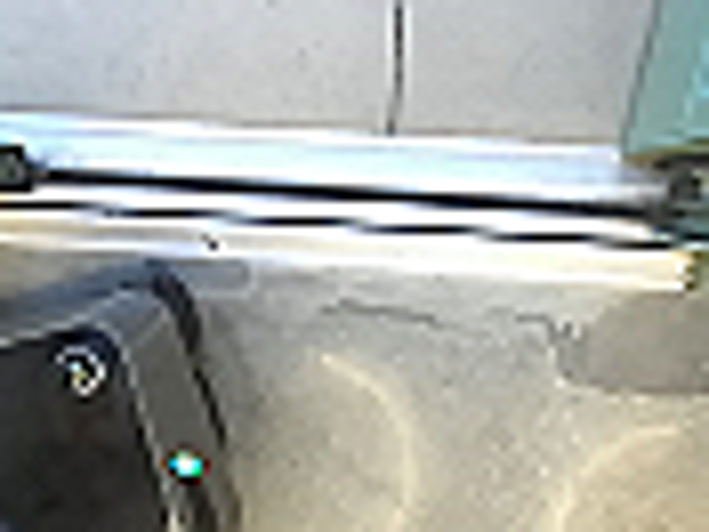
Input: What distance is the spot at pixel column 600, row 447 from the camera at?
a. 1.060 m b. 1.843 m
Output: a
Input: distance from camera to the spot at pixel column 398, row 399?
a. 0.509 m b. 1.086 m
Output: b
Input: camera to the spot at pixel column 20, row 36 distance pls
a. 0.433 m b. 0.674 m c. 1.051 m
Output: c
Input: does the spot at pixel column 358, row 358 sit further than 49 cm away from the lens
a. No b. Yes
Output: b
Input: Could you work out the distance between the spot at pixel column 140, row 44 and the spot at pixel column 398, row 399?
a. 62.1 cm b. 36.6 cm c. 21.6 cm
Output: a
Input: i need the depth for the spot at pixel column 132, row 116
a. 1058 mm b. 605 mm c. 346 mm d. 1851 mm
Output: a
